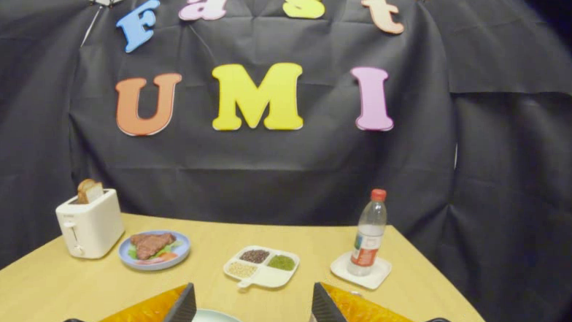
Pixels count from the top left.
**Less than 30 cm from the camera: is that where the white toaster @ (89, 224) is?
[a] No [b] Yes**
a

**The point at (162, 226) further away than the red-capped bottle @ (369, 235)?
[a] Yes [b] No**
a

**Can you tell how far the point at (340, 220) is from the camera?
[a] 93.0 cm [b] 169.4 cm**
a

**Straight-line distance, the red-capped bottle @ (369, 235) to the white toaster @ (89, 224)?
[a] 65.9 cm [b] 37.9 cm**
a

